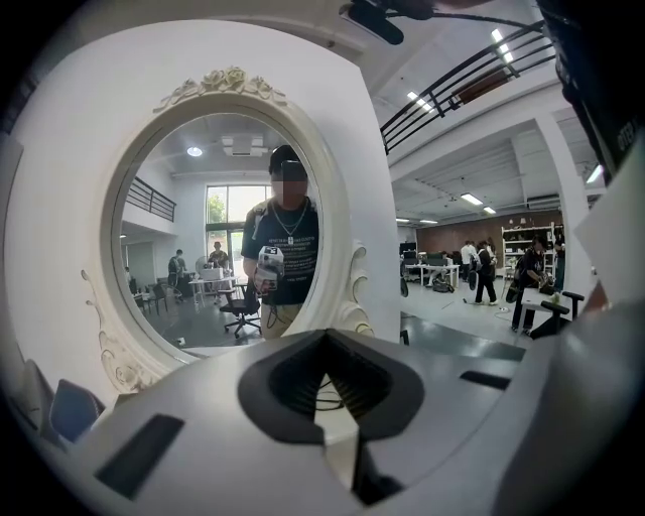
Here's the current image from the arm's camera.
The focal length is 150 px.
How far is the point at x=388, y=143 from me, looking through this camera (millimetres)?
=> ~2465 mm.
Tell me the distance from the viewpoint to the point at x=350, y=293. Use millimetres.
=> ~307 mm.
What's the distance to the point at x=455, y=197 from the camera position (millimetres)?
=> ~3250 mm.
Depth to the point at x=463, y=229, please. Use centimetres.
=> ~410 cm.
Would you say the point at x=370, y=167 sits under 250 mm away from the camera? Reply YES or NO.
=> NO.
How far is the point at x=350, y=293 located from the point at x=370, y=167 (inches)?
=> ~13 in.
